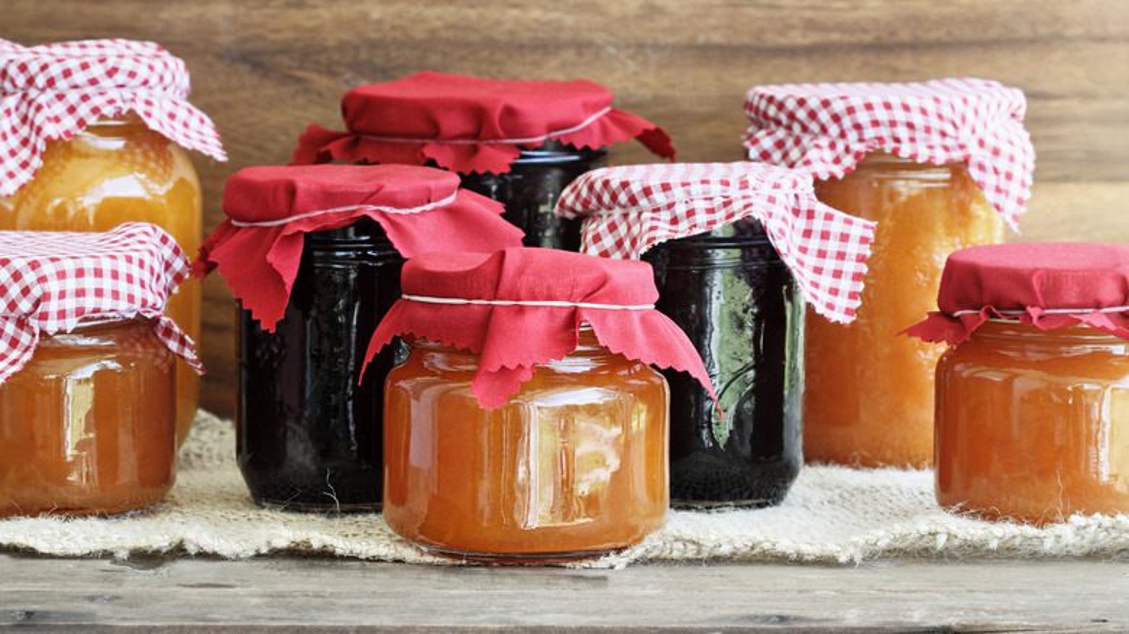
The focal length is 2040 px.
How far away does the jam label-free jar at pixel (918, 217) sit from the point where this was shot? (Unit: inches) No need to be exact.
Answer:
About 32in
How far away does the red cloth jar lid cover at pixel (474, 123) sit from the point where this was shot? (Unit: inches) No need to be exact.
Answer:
About 31in
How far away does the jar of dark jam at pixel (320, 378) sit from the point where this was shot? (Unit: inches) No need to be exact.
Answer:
About 29in
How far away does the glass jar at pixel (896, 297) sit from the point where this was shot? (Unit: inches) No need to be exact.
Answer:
About 32in
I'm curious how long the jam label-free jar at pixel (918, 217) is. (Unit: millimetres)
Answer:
About 153mm
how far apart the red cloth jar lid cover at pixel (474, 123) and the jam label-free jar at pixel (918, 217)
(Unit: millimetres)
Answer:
About 181mm
